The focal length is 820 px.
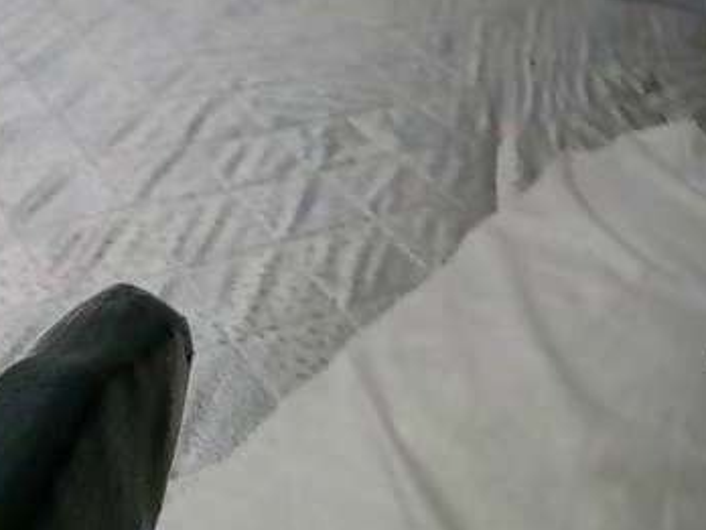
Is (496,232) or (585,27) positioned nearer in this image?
(496,232)

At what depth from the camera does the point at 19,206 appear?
753 millimetres

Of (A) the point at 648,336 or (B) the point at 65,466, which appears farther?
(A) the point at 648,336

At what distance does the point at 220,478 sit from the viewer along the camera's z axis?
42.5 centimetres

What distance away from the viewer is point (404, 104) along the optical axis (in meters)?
0.975

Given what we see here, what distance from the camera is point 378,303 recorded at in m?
0.693

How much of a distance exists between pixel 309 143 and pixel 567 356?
1.717 feet

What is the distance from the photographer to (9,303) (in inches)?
25.67

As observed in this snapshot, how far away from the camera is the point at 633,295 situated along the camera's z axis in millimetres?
459

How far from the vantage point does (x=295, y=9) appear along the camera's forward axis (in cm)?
117.1

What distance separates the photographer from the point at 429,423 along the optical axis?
39.6cm

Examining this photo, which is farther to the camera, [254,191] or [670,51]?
[670,51]

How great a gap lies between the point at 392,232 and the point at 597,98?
0.413 metres

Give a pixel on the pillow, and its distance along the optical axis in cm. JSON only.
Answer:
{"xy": [556, 433], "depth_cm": 38.2}

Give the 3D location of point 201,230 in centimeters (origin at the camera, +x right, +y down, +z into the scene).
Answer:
(-13.3, -3.0, 74.8)

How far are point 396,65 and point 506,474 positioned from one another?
0.773 meters

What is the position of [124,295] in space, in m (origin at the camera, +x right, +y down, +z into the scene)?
(-0.026, 0.004, 0.098)

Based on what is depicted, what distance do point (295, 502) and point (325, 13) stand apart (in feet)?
2.979
